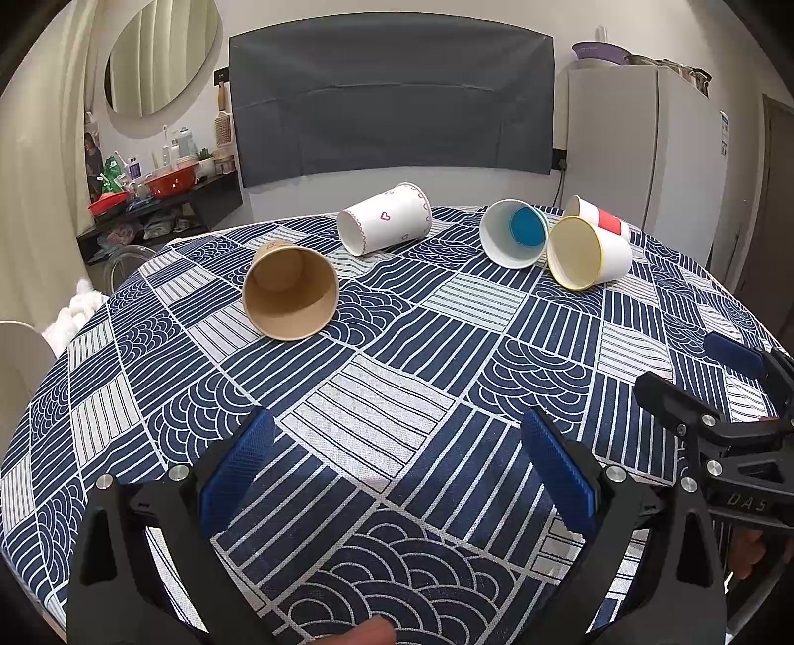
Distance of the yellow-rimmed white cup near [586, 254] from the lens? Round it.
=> I'd estimate 10 in.
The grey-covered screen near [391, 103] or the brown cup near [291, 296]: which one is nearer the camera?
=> Going with the brown cup.
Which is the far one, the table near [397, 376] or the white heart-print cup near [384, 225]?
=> That would be the white heart-print cup.
